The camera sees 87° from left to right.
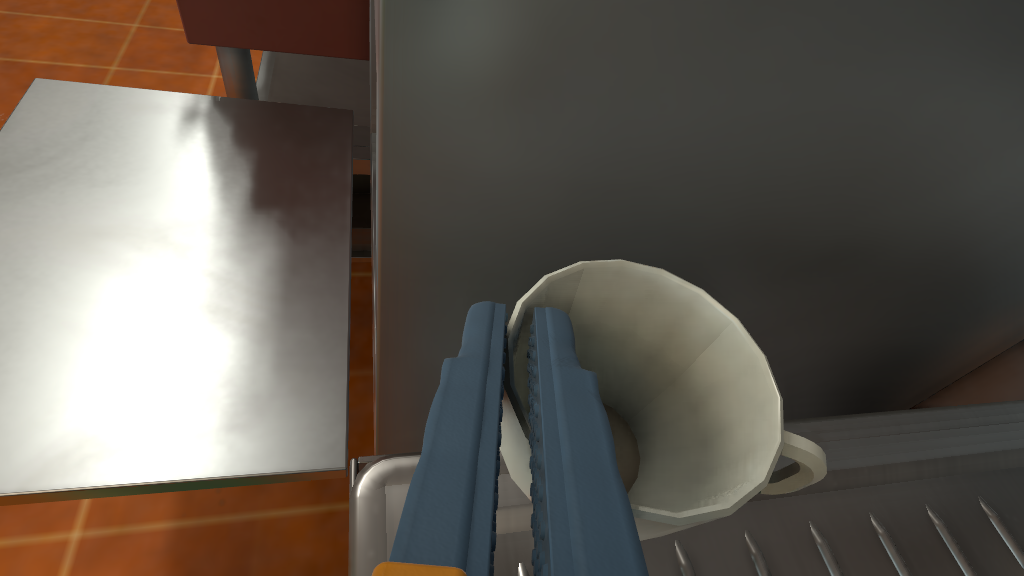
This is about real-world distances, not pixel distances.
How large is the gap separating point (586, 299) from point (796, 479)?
8.6 cm

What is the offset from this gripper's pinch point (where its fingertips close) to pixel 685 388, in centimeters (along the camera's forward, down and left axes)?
(2.8, 2.3, -6.1)

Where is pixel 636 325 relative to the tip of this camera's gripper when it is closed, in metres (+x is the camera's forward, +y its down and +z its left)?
(0.030, 0.001, -0.044)

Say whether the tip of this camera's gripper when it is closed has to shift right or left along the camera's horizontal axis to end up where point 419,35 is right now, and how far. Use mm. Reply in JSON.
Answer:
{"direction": "left", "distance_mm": 37}

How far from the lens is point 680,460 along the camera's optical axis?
7.40 inches

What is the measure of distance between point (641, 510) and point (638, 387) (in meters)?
0.081

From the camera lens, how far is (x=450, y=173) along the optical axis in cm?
25.8

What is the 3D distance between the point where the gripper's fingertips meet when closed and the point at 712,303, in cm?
6.4

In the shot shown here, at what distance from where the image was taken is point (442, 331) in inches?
14.26

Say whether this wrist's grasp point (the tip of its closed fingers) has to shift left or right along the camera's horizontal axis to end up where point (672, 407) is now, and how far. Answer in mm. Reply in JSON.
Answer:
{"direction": "right", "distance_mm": 57}

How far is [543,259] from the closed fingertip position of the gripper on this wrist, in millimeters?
157

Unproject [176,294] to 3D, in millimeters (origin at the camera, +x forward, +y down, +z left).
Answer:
(609, 7, 378)

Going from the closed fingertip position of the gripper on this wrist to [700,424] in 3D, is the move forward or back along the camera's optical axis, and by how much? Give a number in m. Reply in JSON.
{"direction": "forward", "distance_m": 0.021}

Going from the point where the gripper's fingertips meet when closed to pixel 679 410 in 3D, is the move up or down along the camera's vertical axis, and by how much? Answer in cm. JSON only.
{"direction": "down", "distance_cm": 3.2}

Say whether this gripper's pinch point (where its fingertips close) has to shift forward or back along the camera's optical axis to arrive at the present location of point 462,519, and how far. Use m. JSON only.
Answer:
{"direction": "back", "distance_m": 0.086}

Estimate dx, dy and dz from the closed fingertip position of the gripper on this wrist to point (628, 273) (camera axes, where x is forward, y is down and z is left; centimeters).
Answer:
(1.3, -1.8, -3.7)

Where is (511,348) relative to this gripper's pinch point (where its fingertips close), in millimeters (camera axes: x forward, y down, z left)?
(-17, 4, 2)

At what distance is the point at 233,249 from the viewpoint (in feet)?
2.185

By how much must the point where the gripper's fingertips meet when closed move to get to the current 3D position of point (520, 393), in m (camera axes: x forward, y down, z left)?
(0.025, 0.025, -0.001)

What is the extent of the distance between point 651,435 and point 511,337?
3.27 inches
